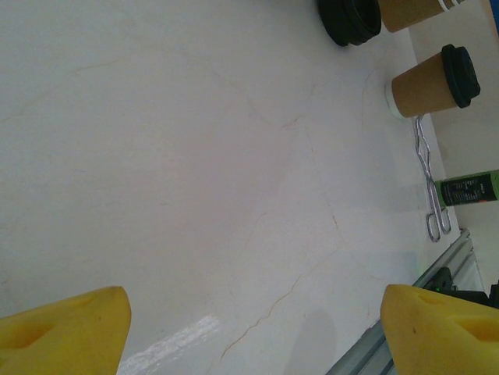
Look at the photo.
My fingers reach the brown coffee cup at pixel (440, 83) once I move 25.0 cm to the right, 2.0 cm up and 35.6 cm forward.
